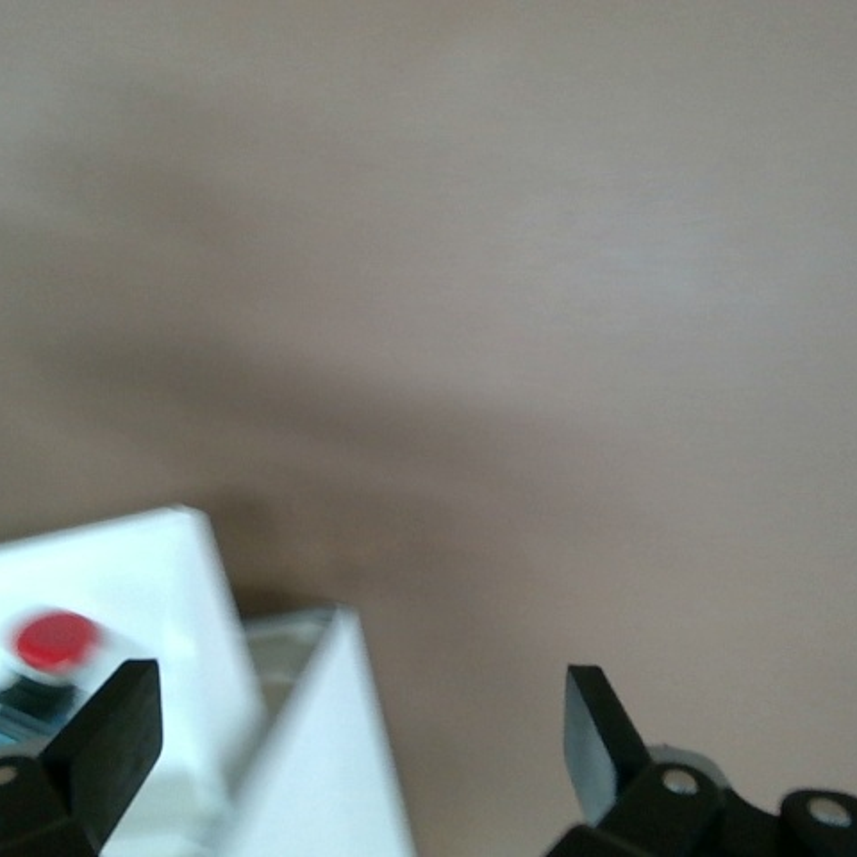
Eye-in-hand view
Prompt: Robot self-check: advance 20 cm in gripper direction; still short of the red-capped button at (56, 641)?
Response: no

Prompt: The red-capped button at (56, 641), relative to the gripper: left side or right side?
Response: left

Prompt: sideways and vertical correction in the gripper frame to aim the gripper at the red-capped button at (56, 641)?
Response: 16.1 cm left and 6.1 cm down

